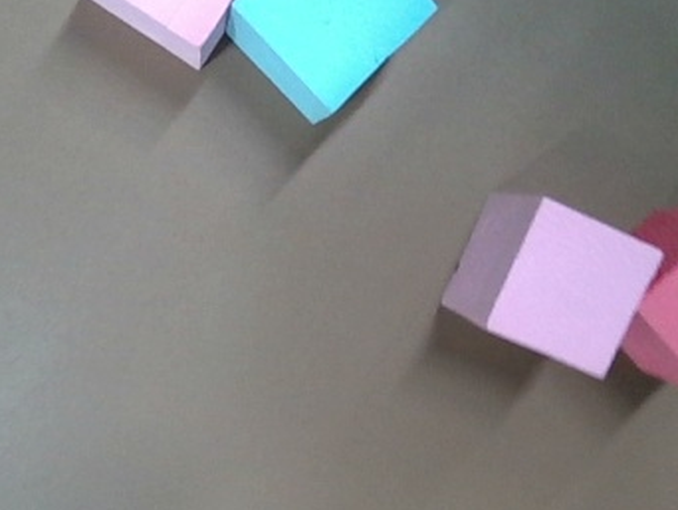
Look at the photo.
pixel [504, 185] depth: 39.0 cm
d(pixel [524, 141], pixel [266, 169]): 12.7 cm
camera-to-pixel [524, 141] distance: 39.0 cm
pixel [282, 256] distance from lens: 37.6 cm
